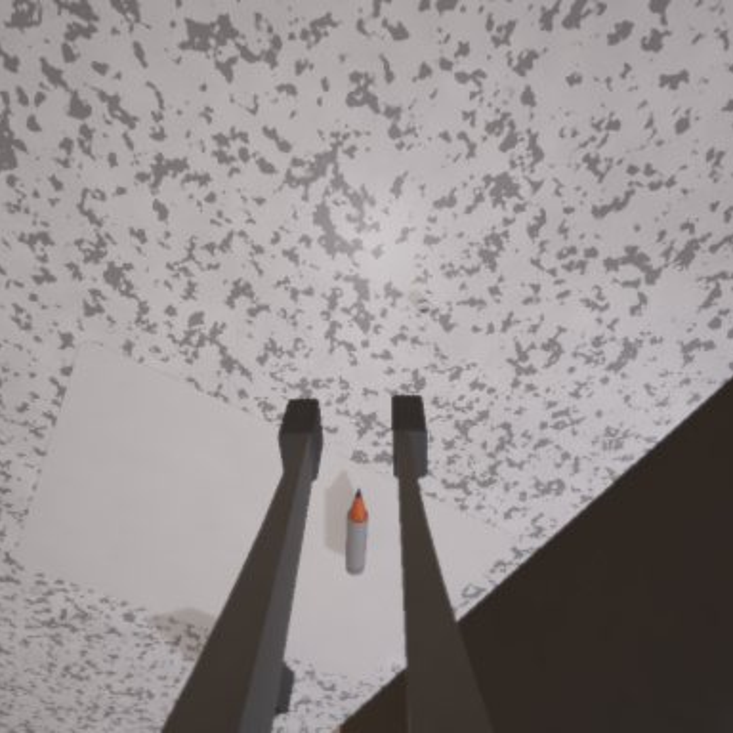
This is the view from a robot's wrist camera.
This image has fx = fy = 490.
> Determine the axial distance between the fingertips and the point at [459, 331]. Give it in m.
0.205
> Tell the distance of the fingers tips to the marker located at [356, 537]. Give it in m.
0.324
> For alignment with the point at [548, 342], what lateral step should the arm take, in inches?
right by 4.9
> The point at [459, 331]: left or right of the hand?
right
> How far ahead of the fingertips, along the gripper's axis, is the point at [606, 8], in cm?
19.7
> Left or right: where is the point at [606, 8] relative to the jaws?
right
